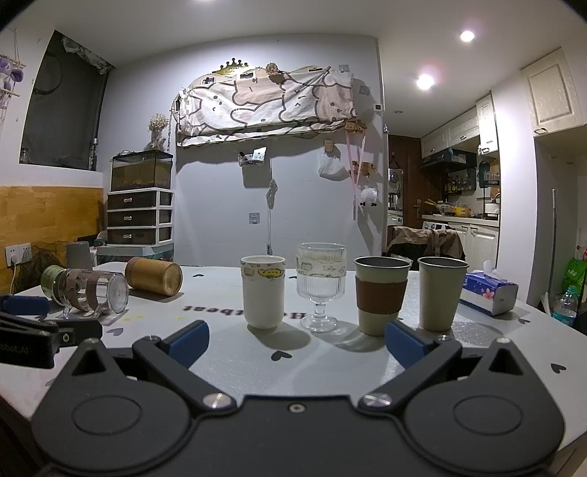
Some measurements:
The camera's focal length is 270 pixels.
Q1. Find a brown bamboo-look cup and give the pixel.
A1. (154, 275)

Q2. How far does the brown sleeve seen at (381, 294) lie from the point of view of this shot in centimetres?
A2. The distance between the lens and the brown sleeve seen at (381, 294) is 35.0 cm.

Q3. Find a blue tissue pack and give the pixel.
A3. (490, 291)

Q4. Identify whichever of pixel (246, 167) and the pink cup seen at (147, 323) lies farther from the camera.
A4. I don't see the pink cup anywhere in the frame.

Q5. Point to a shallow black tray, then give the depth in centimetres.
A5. I can't find the shallow black tray in this picture.

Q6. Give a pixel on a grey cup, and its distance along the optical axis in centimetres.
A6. (78, 254), 46.7 cm

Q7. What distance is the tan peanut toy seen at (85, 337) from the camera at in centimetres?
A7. I can't tell, because I don't see any tan peanut toy.

